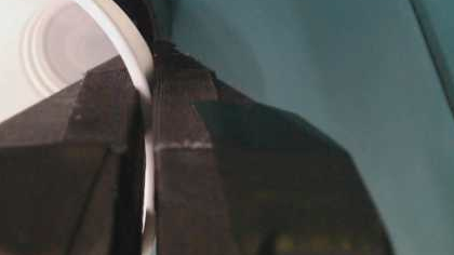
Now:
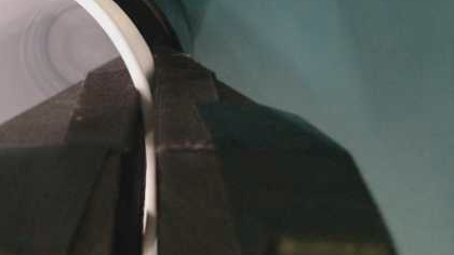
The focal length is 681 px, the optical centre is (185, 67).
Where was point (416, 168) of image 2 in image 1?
[341, 105]
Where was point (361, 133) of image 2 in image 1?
[299, 80]
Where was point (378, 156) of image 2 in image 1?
[313, 97]
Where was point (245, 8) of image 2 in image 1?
out of view
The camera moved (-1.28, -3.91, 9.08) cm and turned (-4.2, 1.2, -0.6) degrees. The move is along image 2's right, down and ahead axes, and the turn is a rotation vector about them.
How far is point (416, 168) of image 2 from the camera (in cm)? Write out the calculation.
Match in image 1: (341, 105)
Lens distortion: small
Without the rotation = (341, 105) rotated by (4.2, -1.2, 0.6) degrees = (326, 57)
Parallax in y = 57 - 168 = -111 px
Pixels from centre = 57 - 67 = -10 px
Depth = (focal length * move down - pixels from centre * move ahead) / parallax = (681 * (-3.91) - (-10) * 9.08) / (-111) = (-2662.71 - (-90.8)) / (-111) = -2571.91 / (-111) = 23.2 cm
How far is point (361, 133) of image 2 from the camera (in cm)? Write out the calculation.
Match in image 1: (299, 80)
Lens distortion: small
Without the rotation = (299, 80) rotated by (4.2, -1.2, 0.6) degrees = (285, 31)
Parallax in y = 31 - 133 = -102 px
Pixels from centre = 31 - 67 = -36 px
Depth = (focal length * move down - pixels from centre * move ahead) / parallax = (681 * (-3.91) - (-36) * 9.08) / (-102) = (-2662.71 - (-326.88)) / (-102) = -2335.83 / (-102) = 22.9 cm
